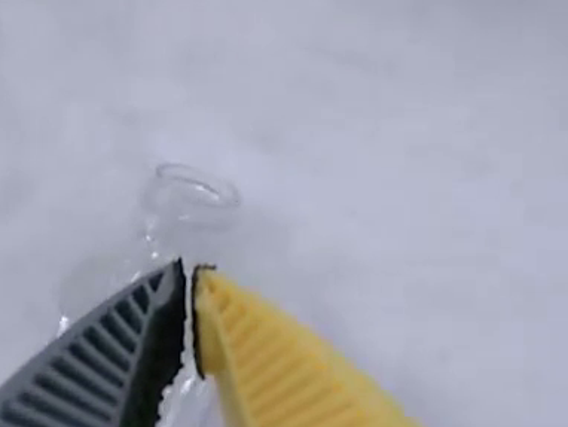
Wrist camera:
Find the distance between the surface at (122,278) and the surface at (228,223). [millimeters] 33 millimeters.
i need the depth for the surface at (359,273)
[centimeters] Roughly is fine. 15 centimeters.
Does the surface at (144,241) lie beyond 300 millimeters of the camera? No.
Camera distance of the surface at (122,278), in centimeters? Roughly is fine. 17 centimeters.
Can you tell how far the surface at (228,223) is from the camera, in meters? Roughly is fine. 0.16 meters.
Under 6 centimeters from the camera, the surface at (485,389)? No.
